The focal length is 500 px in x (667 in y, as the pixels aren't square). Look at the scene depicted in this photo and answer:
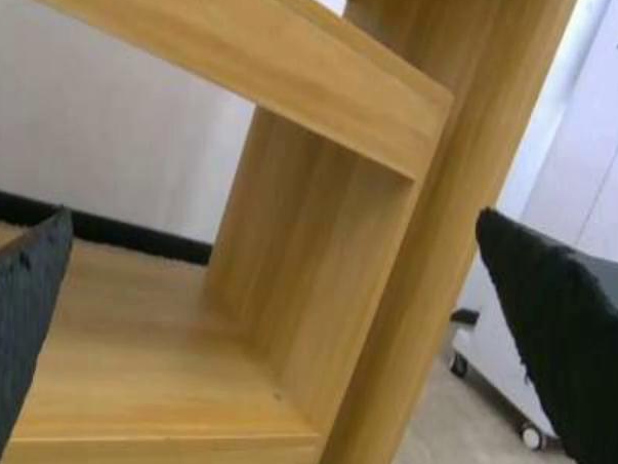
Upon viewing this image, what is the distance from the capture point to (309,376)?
0.74 meters

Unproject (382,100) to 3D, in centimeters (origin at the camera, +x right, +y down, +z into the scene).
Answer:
(8.1, -11.3, 58.4)

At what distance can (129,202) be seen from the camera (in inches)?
42.75

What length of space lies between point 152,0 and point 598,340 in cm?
38.2

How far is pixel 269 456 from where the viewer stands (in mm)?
666

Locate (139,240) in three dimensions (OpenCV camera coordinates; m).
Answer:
(-0.398, 0.016, 1.123)

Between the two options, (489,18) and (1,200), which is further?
(1,200)

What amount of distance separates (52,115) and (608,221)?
1.28 m

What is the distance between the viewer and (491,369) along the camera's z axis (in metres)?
1.45

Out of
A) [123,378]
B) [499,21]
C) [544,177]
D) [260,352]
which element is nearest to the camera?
[123,378]

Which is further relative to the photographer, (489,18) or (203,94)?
(203,94)

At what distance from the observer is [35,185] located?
3.117ft

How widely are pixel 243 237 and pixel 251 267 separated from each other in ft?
0.16

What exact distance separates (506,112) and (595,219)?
2.559 feet

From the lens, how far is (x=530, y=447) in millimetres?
1361

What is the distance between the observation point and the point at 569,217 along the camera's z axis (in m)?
1.36

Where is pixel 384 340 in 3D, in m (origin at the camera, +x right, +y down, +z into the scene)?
(0.108, 0.121, 0.762)

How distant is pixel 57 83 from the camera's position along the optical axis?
92.2cm

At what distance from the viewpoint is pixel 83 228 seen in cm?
103.4

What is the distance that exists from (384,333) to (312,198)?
0.19 m

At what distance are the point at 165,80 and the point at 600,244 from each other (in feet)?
3.52

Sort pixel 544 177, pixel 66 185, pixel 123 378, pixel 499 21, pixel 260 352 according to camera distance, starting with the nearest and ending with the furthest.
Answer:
pixel 123 378 → pixel 499 21 → pixel 260 352 → pixel 66 185 → pixel 544 177

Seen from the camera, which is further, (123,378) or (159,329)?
(159,329)
